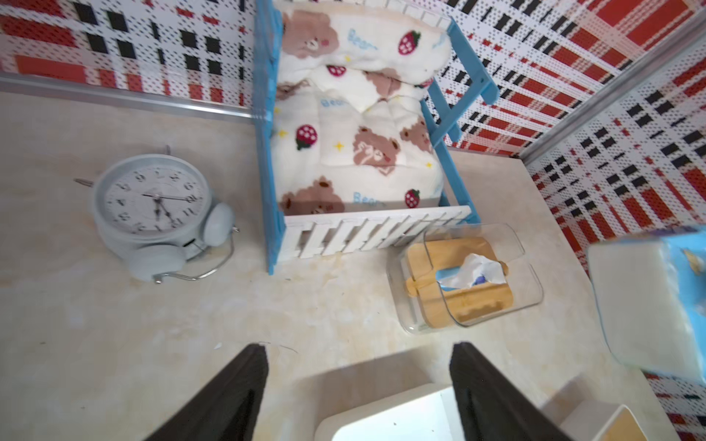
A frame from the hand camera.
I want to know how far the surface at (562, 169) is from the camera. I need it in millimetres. 695 millimetres
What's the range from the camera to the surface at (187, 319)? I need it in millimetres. 269 millimetres
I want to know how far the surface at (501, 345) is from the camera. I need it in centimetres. 41.1 centimetres
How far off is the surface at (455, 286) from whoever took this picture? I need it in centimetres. 32.8 centimetres
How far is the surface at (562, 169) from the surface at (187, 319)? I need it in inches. 35.5 inches
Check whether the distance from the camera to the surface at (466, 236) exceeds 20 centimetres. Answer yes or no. Yes
